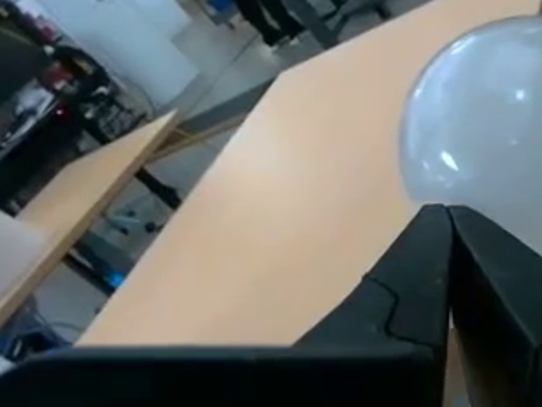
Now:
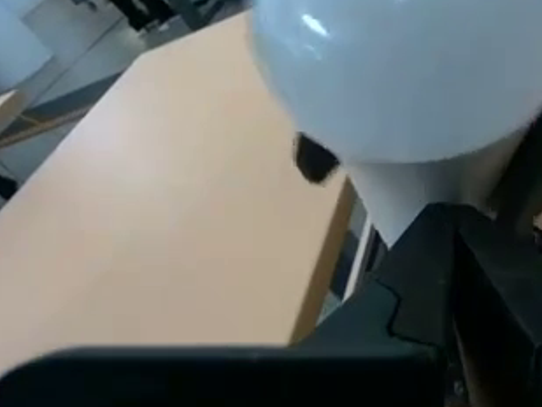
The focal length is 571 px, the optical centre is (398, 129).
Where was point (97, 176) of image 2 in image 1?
[251, 187]
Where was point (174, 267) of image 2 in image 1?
[326, 274]
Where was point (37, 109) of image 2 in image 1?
[188, 123]
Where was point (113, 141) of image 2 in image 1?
[262, 154]
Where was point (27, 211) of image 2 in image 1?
[192, 220]
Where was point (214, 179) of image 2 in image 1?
[358, 191]
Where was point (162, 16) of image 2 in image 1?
[292, 32]
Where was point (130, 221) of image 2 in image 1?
[283, 230]
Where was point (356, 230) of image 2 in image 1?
hidden
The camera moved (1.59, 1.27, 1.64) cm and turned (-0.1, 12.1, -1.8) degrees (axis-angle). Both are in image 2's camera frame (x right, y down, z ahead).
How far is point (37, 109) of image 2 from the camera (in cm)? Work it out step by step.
Match in image 1: (188, 123)
Lens distortion: small
Corrected for the turn = (188, 123) rotated by (0.1, -12.1, 1.8) degrees = (38, 112)
Disparity in y = 112 − 109 = 3 px, too small to triangulate
Depth by eye ≈ 367.4 cm
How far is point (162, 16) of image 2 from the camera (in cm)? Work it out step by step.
Match in image 1: (292, 32)
Lens distortion: small
Corrected for the turn = (292, 32) rotated by (0.1, -12.1, 1.8) degrees = (164, 19)
Disparity in y = 19 − 16 = 3 px, too small to triangulate
Depth by eye ≈ 347.6 cm
